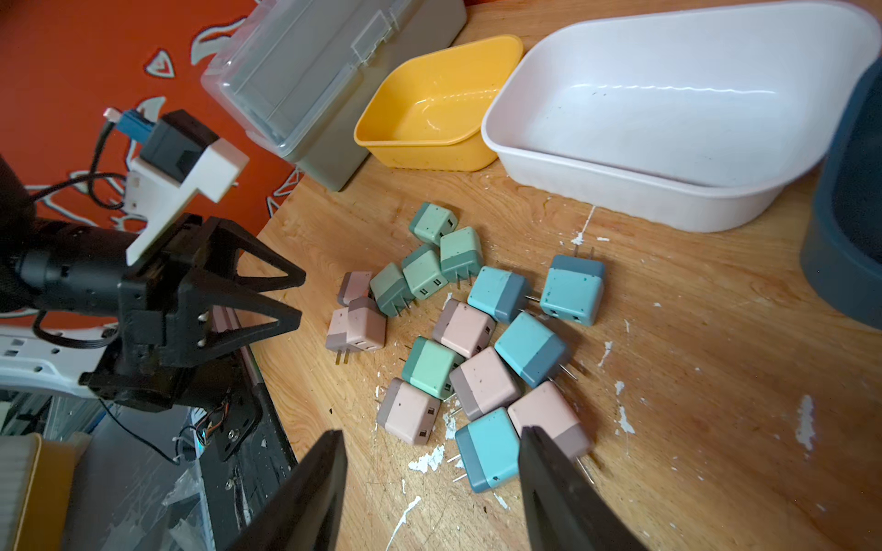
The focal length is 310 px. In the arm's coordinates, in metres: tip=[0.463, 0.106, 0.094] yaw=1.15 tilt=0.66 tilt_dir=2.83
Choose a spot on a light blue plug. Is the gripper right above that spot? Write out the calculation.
Light blue plug: pixel (492, 448)
Spot straight below the gripper: (448, 376)
Offset right in the image ~ 0.030 m
Offset up in the image ~ -0.039 m
Image right, in the arm's axes = (cos(yaw), sin(yaw)) = (cos(1.15), sin(1.15)) = (0.408, 0.913)
Image up, in the arm's axes = (-sin(yaw), cos(yaw)) = (-0.913, 0.408)
Move = offset right * image right + offset up * image up = 0.030 * (0.408, 0.913) + (-0.039) * (-0.913, 0.408) = (0.048, 0.011) m
Target = tip + move = (0.463, 0.106) + (0.048, 0.011) = (0.511, 0.117) m
Length of the move = sqrt(0.048**2 + 0.011**2) = 0.049 m
Lined up (within 0.02 m)? 0.049 >= 0.02, so no
